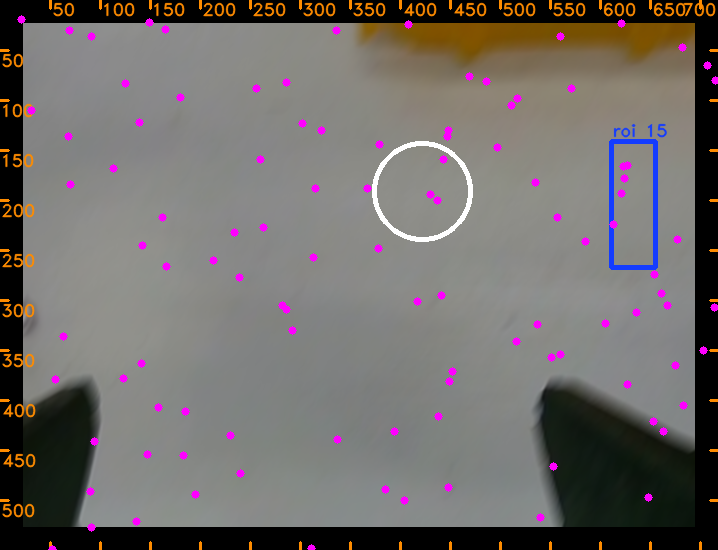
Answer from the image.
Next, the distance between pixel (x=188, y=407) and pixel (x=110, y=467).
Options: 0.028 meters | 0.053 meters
0.053 meters

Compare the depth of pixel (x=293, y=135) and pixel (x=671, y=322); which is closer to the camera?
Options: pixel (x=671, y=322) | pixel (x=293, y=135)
pixel (x=671, y=322)

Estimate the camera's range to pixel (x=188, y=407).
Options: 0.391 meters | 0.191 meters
0.391 meters

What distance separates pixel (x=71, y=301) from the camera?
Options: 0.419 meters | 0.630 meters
0.419 meters

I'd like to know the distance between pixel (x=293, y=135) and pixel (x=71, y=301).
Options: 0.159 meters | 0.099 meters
0.159 meters

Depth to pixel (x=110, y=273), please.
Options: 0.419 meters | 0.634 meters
0.419 meters

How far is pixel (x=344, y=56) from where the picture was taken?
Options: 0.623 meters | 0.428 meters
0.428 meters

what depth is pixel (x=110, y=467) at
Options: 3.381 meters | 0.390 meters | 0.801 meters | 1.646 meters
0.390 meters

